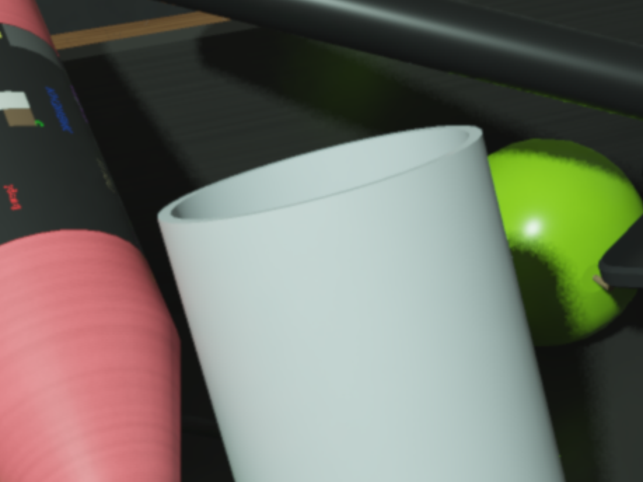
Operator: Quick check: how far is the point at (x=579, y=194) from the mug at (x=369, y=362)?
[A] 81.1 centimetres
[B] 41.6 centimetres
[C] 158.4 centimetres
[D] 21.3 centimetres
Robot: [D] 21.3 centimetres
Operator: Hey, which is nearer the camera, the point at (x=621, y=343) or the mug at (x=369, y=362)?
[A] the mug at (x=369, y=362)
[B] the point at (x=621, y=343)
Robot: [A] the mug at (x=369, y=362)
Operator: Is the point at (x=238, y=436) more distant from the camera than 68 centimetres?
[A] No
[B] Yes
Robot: [A] No
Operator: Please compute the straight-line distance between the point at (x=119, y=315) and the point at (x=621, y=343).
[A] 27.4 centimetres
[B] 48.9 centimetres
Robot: [A] 27.4 centimetres
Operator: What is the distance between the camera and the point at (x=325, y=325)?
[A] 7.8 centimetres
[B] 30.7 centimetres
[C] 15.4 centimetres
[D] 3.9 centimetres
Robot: [B] 30.7 centimetres
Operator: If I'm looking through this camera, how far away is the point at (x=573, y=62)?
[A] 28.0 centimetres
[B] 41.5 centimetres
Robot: [B] 41.5 centimetres
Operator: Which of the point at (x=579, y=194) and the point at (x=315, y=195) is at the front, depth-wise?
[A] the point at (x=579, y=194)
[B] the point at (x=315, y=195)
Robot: [B] the point at (x=315, y=195)
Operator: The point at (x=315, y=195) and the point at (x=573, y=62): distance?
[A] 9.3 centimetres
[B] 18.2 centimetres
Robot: [A] 9.3 centimetres
